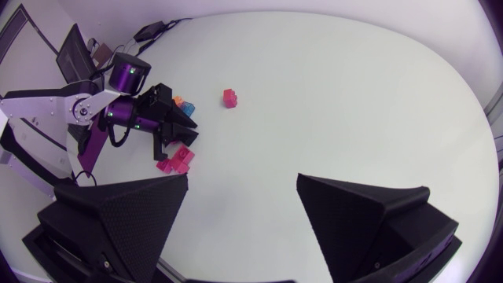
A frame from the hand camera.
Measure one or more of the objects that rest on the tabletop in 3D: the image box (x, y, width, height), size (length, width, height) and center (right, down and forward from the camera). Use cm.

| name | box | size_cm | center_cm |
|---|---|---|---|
| pink toy block | [223, 89, 14, 19] | [3.1, 2.4, 3.2] | [-4.3, -9.3, 39.3] |

